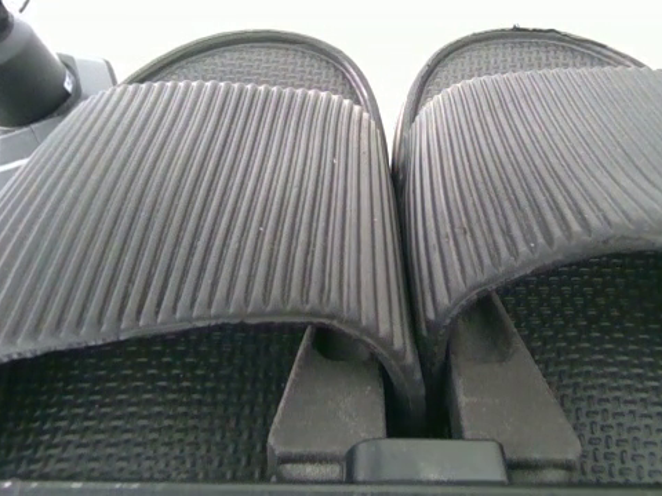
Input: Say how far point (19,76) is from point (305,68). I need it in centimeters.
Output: That's roughly 32.7 centimeters.
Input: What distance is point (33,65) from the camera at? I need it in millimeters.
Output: Somewhere near 362 millimeters.
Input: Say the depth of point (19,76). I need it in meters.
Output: About 0.360 meters from the camera.
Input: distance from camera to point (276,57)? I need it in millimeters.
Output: I'd estimate 140 millimeters.
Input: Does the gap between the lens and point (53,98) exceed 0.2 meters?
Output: Yes.
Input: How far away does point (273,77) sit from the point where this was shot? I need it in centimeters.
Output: It's about 13.5 centimeters away.
